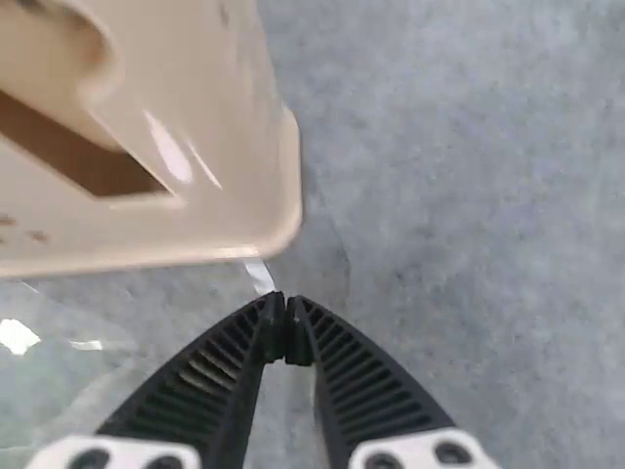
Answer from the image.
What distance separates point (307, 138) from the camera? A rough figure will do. 19 cm
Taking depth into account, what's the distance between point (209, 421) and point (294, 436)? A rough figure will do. 8 cm
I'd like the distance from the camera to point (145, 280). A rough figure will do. 18 cm
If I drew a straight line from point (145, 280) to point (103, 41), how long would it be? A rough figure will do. 12 cm
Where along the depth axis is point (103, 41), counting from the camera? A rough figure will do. 7 cm
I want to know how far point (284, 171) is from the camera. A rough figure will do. 18 cm
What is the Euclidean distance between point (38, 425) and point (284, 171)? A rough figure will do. 13 cm
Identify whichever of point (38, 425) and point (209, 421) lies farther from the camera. point (38, 425)
